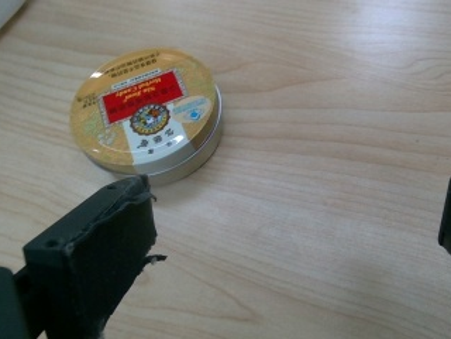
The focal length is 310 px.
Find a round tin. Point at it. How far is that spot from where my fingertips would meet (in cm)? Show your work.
Where the fingertips would meet: pixel (295, 187), depth ≈ 11.2 cm
Round tin: pixel (147, 108), depth ≈ 14.2 cm
Forward = object depth − fingertip depth = 14.2 − 11.2 = 3.0 cm
Right of the fingertips ≈ -6.7 cm
Down from the fingertips ≈ -3.5 cm
Total distance = √(forward² + right² + down²) = √(3.0² + (-6.7)² + (-3.5)²) = 8.1 cm
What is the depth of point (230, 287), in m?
0.13
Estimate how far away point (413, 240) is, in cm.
13.2
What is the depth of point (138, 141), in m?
0.13
